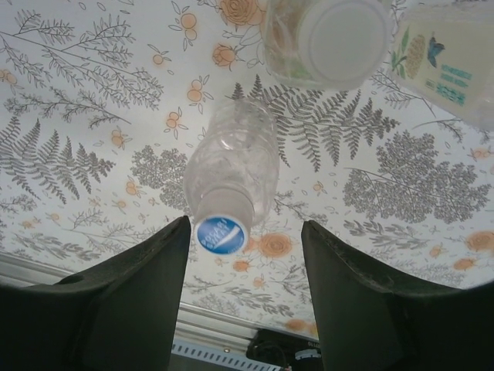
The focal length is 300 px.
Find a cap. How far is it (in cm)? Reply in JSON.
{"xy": [343, 35], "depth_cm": 10.7}
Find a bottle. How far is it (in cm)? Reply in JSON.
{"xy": [228, 187], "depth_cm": 17.0}
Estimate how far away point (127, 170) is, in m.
0.32
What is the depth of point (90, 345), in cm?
6.2
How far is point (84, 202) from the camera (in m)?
0.35
